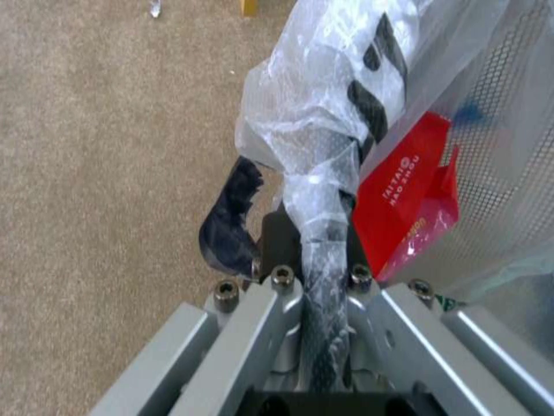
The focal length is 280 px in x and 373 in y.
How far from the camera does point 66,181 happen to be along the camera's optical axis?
0.41 m

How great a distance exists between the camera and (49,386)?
13.30 inches

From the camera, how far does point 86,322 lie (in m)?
0.36

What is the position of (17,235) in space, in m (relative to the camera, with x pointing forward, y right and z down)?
(0.374, -0.347, 0.025)

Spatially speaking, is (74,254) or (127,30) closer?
(74,254)

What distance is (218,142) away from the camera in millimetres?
471

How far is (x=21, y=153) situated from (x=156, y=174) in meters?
0.19

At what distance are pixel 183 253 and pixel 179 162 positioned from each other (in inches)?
4.45

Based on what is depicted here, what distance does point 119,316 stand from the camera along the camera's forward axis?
0.37 meters

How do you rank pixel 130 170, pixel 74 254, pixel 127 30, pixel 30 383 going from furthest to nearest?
1. pixel 127 30
2. pixel 130 170
3. pixel 74 254
4. pixel 30 383

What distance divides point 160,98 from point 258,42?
205mm

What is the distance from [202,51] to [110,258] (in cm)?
31.1

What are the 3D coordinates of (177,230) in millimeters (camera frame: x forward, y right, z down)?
(418, -147, 22)

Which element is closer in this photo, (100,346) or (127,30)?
(100,346)

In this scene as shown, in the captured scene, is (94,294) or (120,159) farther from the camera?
(120,159)

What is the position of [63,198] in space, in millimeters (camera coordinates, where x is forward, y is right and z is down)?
(398, -303, -13)

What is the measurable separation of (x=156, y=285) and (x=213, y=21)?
382 mm

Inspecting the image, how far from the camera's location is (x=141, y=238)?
0.40 m

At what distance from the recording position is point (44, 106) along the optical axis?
428 mm

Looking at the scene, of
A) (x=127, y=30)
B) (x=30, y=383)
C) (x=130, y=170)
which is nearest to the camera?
(x=30, y=383)

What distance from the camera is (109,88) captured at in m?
0.46

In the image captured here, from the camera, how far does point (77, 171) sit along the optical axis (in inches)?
16.21

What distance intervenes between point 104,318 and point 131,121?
9.02 inches
